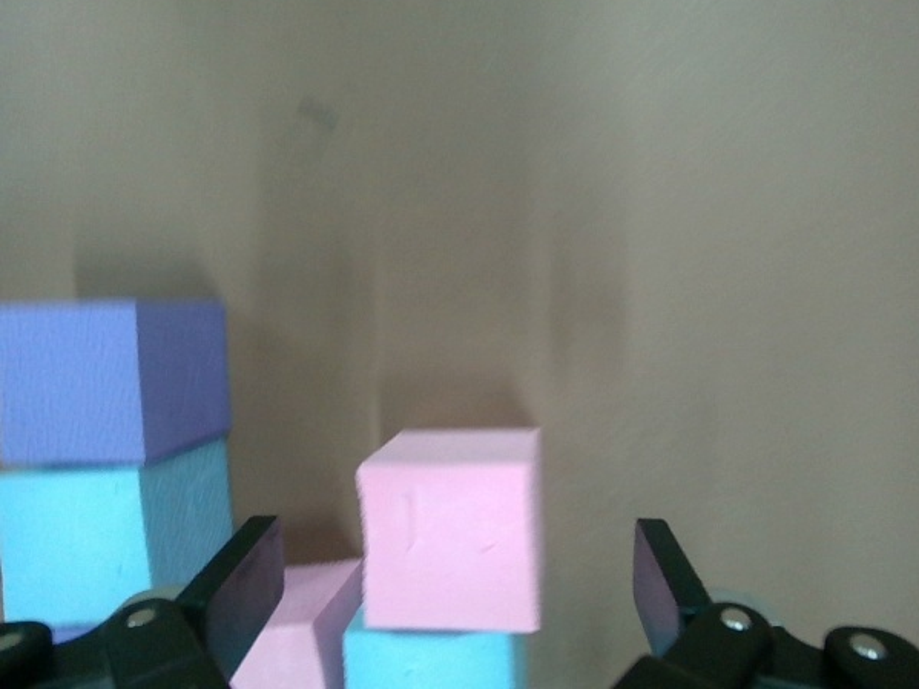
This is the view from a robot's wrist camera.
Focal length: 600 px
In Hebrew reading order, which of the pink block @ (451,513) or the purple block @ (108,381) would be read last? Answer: The purple block
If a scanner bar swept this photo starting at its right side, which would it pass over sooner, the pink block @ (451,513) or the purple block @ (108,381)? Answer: The pink block
